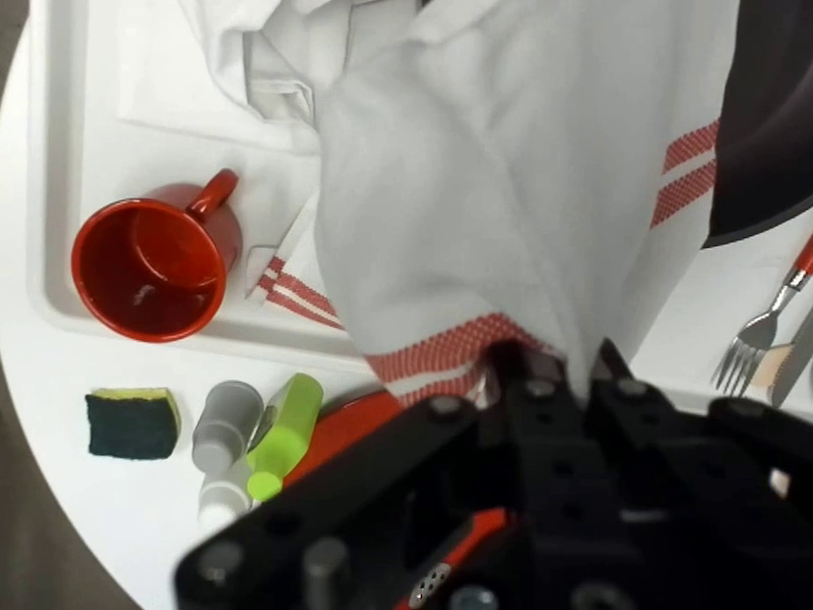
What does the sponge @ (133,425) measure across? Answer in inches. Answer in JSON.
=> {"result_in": 2.8}
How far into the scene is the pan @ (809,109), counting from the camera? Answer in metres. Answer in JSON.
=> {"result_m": 0.423}
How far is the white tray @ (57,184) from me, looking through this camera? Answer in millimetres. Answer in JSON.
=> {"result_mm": 451}
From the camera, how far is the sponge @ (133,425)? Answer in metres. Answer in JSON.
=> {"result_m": 0.512}
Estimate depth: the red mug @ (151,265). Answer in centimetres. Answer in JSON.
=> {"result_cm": 48.1}
